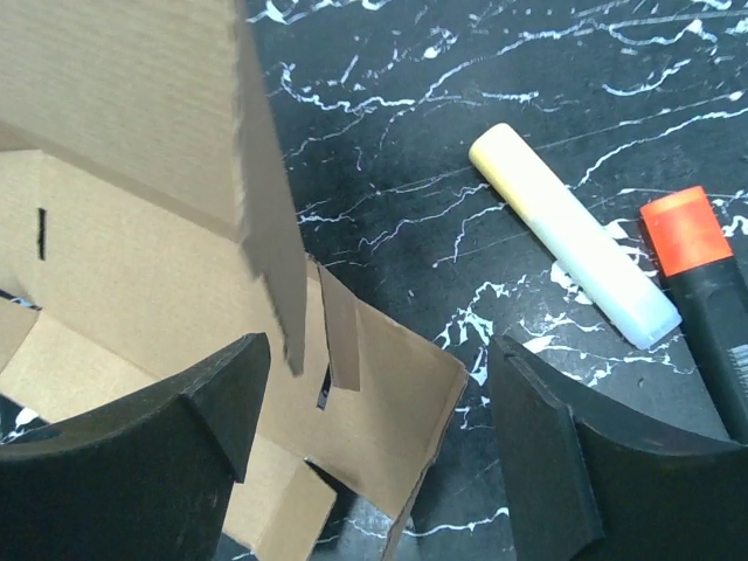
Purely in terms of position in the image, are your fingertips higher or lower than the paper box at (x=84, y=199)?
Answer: lower
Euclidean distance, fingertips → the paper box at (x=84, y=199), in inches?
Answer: about 7.4 inches
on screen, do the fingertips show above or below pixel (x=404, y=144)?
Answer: below
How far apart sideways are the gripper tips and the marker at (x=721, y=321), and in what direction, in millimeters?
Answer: right: 138 millimeters
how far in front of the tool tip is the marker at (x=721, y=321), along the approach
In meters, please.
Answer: about 0.035 meters
